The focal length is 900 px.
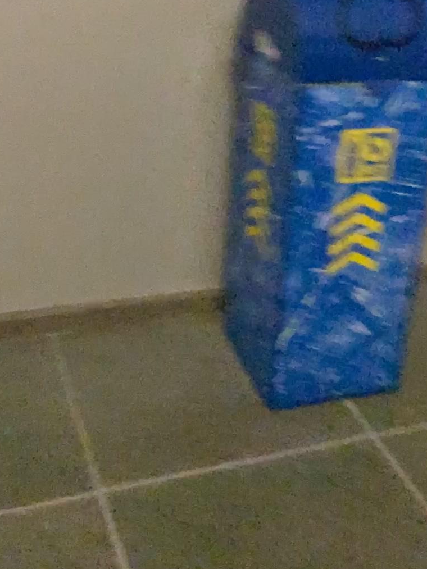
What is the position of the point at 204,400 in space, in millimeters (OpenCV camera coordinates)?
(-23, 293, 2306)

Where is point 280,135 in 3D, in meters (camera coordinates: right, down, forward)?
(0.15, -0.33, 1.95)

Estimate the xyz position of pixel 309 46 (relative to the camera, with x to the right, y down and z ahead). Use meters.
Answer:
(0.20, -0.50, 1.86)

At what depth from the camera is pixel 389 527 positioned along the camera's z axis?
195 centimetres

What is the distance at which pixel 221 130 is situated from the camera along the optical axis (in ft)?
8.00

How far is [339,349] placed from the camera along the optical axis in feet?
7.47

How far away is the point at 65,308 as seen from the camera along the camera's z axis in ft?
8.45

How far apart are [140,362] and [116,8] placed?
93 centimetres

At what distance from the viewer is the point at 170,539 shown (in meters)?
1.89

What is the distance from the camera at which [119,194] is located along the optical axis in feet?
8.10

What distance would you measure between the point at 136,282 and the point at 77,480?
0.74 m

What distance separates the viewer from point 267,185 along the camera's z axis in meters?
2.03

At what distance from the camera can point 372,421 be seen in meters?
2.27

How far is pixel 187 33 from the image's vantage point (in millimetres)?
2307

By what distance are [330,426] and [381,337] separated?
26cm
